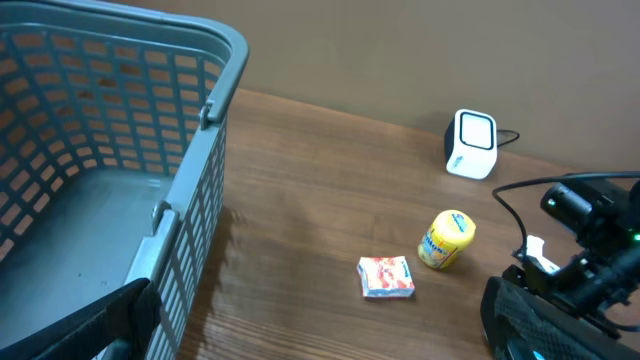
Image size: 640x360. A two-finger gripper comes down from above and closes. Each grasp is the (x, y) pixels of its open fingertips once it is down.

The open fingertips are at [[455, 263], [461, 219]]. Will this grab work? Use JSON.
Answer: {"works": true}

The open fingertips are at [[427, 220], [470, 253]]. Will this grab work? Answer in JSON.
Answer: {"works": true}

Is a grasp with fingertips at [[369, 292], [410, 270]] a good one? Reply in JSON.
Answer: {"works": false, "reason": "finger_hits_object"}

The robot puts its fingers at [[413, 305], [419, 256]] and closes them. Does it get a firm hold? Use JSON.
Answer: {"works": false, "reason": "slips"}

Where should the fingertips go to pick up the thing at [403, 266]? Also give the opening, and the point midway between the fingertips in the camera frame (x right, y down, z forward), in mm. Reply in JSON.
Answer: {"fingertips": [[380, 255], [391, 310]], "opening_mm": 86, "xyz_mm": [97, 149, 481]}

